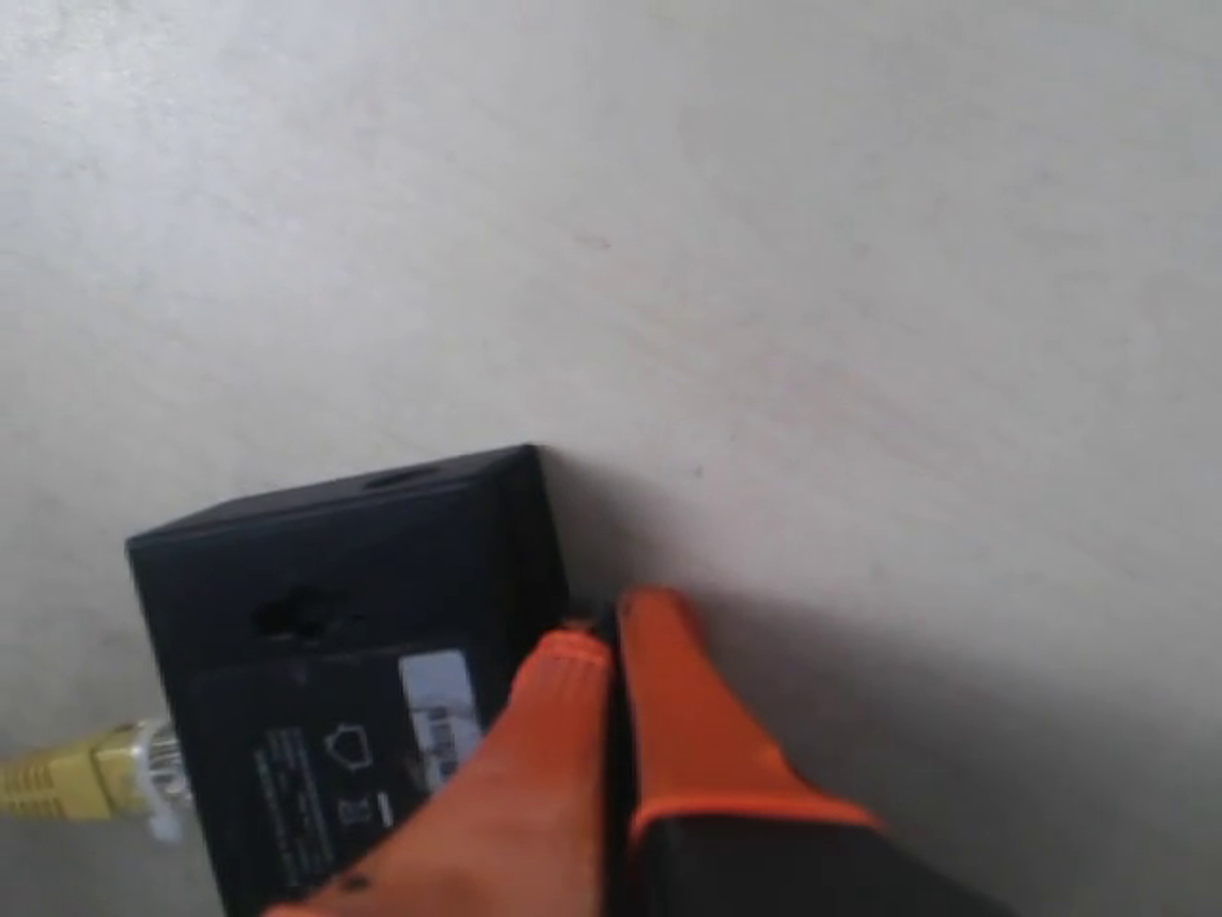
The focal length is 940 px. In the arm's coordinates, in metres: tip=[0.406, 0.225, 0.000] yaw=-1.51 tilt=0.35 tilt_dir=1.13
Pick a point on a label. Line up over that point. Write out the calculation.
Label: at (442, 698)
Going straight down, the gripper lands at: (644, 646)
Offset right in the image ≈ -0.015 m
Offset up in the image ≈ 0.006 m (as if seen from straight overhead; perspective puts the point's pixel below the landing spot)
Image right, in the arm's axes = (cos(yaw), sin(yaw)) = (cos(-1.51), sin(-1.51)) = (0.061, -0.998)
Image up, in the arm's axes = (-sin(yaw), cos(yaw)) = (0.998, 0.061)
Move = offset right · image right + offset up · image up = -0.015 · (0.061, -0.998) + 0.006 · (0.998, 0.061) = (0.005, 0.015) m
New position = tip + move = (0.406, 0.225) + (0.005, 0.015) = (0.411, 0.240) m
Length of the move = √(0.005² + 0.015²) = 0.016 m
Lined up to begin with (within 0.02 m)? 0.016 < 0.02, so yes
